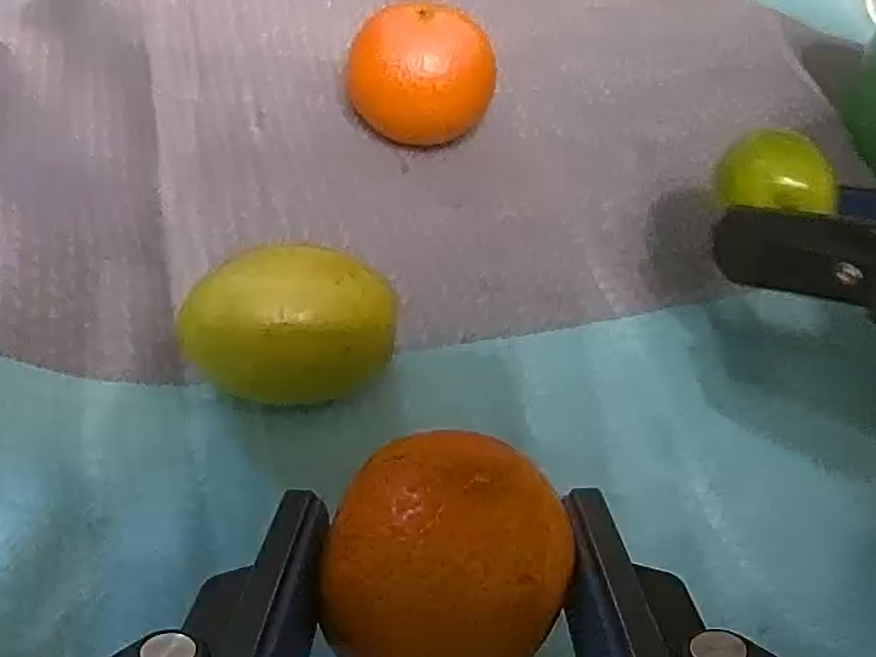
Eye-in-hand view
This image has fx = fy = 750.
If a bug swapped left and right in a detector, which object would it wrongly call the left one, the yellow-green fruit seen at column 286, row 324 or the dark orange seen at column 448, row 549?
the dark orange

In image pixels, stepping by dx = x of the dark orange seen at column 448, row 549 minus x of the yellow-green fruit seen at column 286, row 324 moves you which way, left or right?
right

Of the statements the yellow-green fruit seen at column 286, row 324 is nearer or the dark orange seen at column 448, row 549 is nearer, regarding closeness to the lens, which one is an error?
the yellow-green fruit is nearer

If the gripper traveled in a straight line from the camera to each object, which trip would be longer, the yellow-green fruit seen at column 286, row 324 or the dark orange seen at column 448, row 549?
the yellow-green fruit

